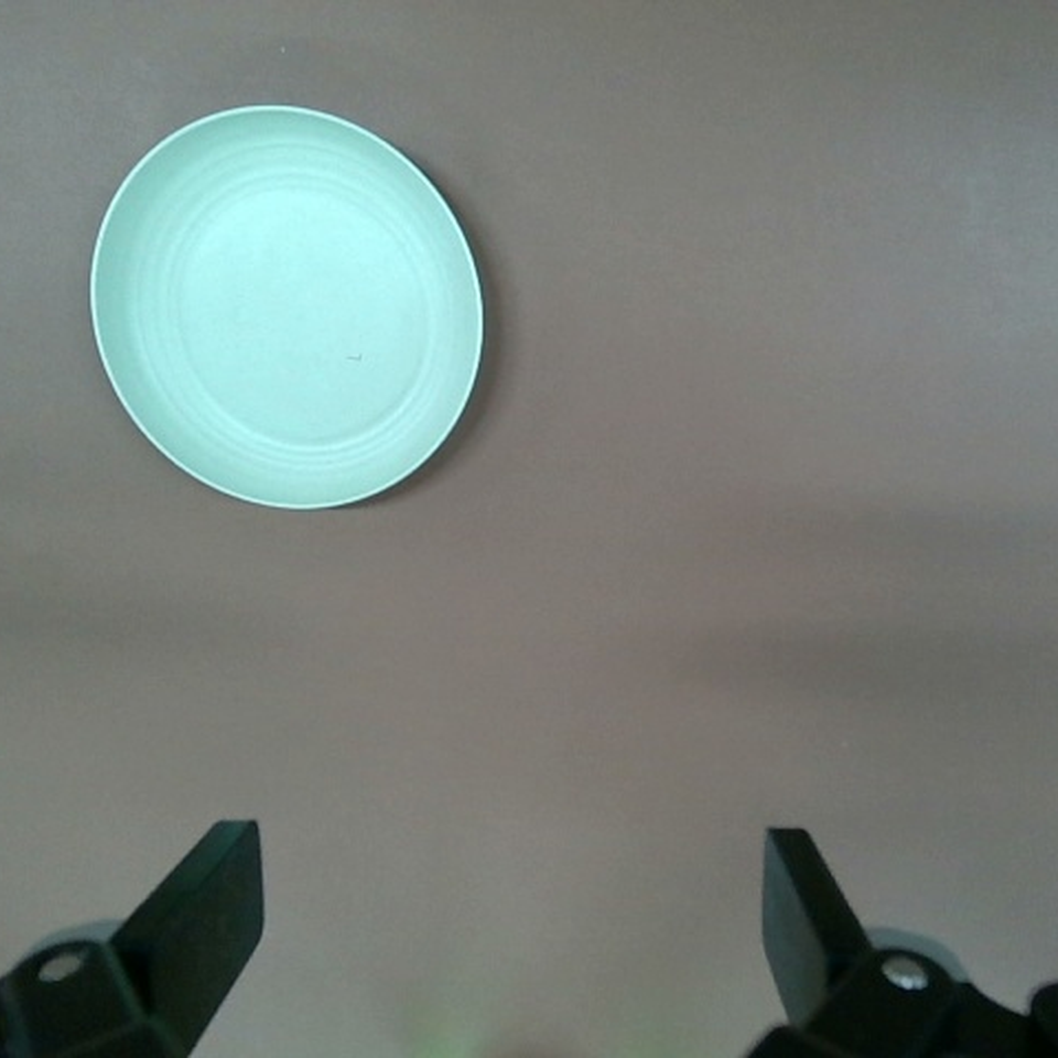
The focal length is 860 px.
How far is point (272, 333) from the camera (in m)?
0.52
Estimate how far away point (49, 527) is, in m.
0.55
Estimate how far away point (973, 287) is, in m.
0.51
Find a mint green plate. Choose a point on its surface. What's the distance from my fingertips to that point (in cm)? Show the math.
Where the fingertips would meet: at (520, 843), depth ≈ 16.4 cm
Mint green plate: at (289, 303), depth ≈ 51.2 cm
Forward = object depth − fingertip depth = 51.2 − 16.4 = 34.8 cm
Right of the fingertips ≈ -16.2 cm
Down from the fingertips ≈ -19.8 cm
Total distance = √(forward² + right² + down²) = √(34.8² + (-16.2)² + (-19.8)²) = 43.2 cm
